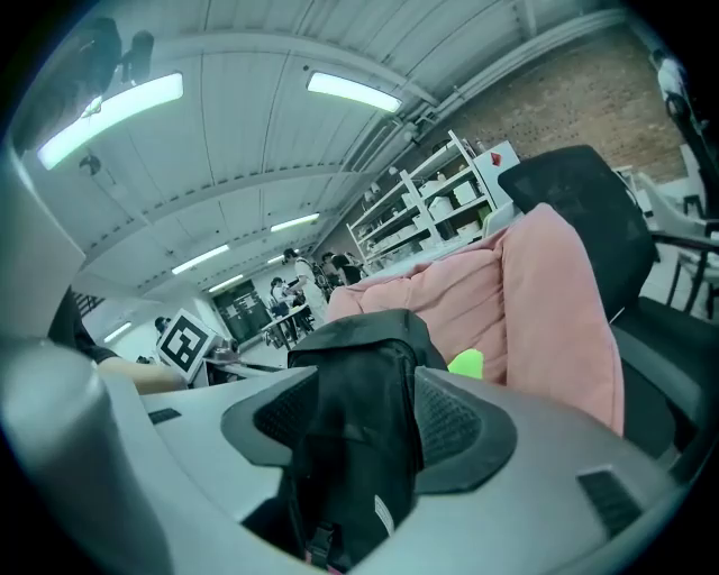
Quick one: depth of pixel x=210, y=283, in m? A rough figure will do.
3.80m or so.

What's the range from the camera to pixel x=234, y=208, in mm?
I'd say 2515mm.

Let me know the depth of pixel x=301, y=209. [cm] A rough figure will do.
Roughly 401cm from the viewpoint.

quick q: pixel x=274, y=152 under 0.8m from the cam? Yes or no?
no

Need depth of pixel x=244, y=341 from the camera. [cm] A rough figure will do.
I'd say 420cm.

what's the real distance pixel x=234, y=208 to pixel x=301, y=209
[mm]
About 1777mm apart.

